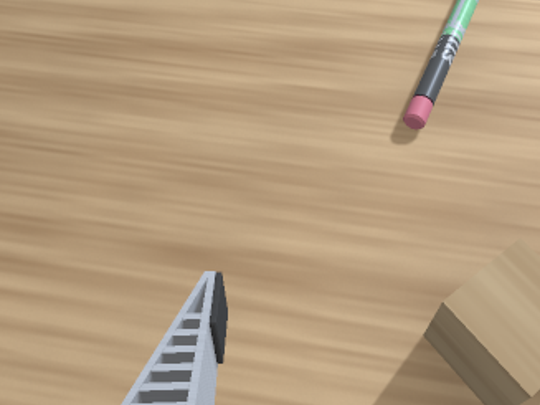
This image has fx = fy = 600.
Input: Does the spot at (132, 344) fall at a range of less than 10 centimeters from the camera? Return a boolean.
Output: False
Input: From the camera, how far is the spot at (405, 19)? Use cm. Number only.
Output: 25.7
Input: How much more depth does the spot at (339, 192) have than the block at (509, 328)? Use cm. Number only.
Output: 5.8
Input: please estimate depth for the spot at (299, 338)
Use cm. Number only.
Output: 19.1
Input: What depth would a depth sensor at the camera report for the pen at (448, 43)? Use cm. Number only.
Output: 23.7
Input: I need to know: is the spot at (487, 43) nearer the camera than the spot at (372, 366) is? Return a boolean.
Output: False
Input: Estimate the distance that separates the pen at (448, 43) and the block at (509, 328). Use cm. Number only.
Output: 12.6
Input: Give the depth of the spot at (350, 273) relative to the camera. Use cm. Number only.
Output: 20.1
